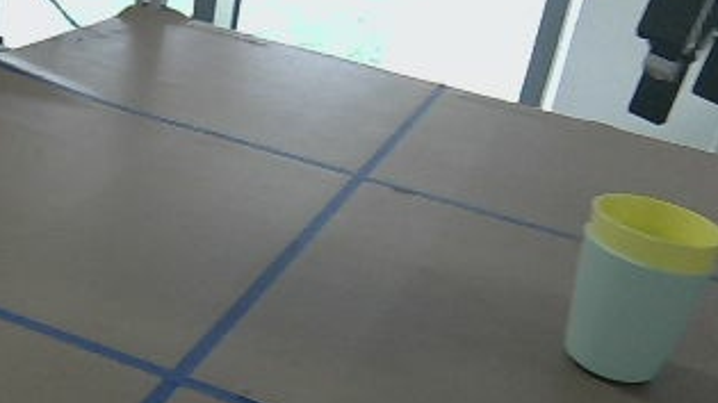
Is the green cup's width under 4 cm? (Y/N)
N
I need the length of the green cup. (Unit: cm) Roughly is fine. Just the number.
12
